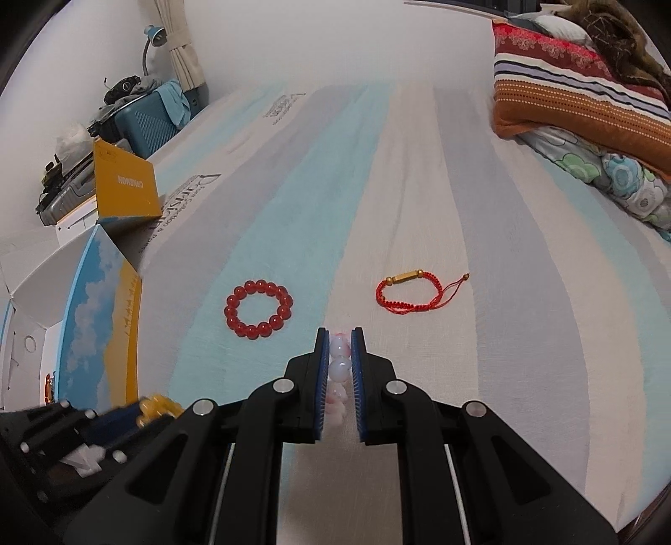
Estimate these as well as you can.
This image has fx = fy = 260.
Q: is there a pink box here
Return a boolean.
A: False
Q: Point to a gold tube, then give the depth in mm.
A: x=404, y=277, 268 millimeters
